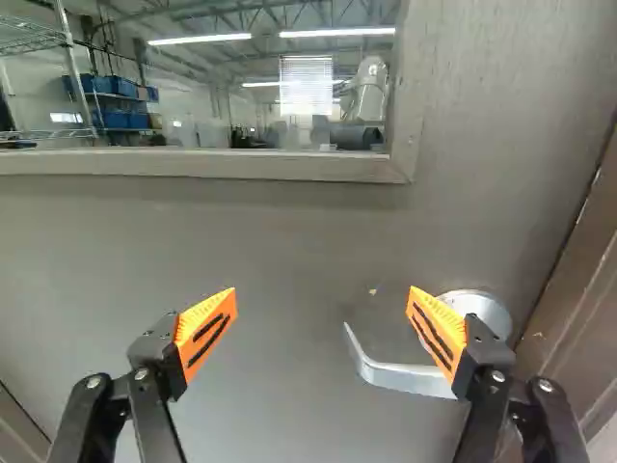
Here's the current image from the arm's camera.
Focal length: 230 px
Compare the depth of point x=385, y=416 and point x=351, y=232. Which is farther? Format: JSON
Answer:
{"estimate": "point x=385, y=416"}
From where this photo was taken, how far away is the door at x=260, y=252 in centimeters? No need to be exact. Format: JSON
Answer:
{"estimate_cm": 25}
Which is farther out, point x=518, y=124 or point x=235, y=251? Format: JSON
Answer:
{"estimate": "point x=235, y=251"}
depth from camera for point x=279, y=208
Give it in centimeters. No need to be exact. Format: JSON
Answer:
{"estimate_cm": 23}
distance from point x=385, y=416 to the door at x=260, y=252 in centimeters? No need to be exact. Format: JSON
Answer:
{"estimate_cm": 30}
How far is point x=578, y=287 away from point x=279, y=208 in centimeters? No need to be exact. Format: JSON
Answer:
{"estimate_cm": 28}
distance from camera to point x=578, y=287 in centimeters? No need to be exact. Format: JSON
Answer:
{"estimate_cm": 19}
